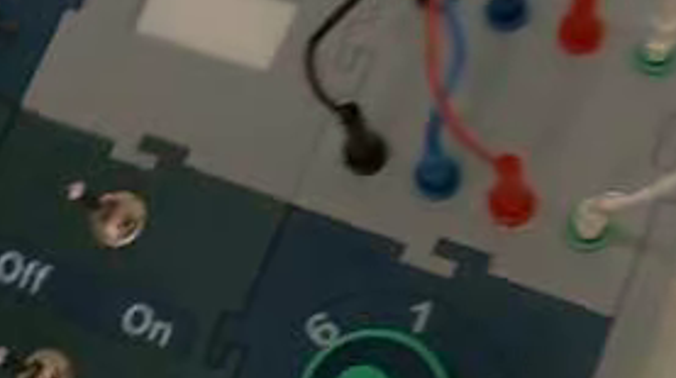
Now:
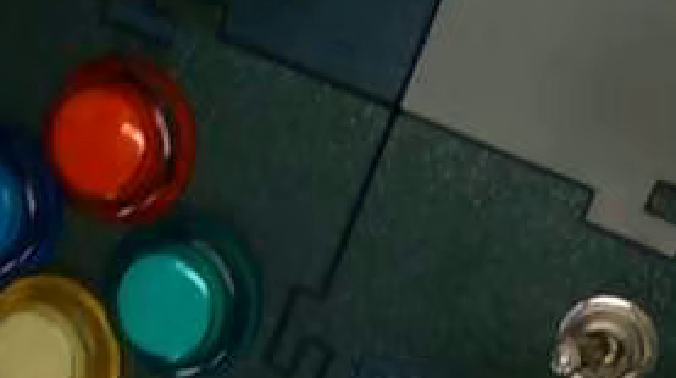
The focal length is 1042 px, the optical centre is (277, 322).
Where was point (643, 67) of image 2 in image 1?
[139, 81]
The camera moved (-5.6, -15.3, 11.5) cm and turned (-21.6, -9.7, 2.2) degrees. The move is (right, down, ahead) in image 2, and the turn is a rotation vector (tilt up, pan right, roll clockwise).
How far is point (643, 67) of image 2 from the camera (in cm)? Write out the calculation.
Match in image 1: (139, 81)
Lens distortion: small
Without the rotation = (139, 81) rotated by (21.6, 9.7, -2.2) degrees = (290, -390)
Disparity in y = -390 - 67 = -457 px
Pixels from centre = -390 - 322 = -712 px
Depth = (focal length * move down - pixels from centre * move ahead) / disparity = (1042 * (-15.3) - (-712) * 11.5) / (-457) = (-15942.6 - (-8188)) / (-457) = -7754.6 / (-457) = 17.0 cm
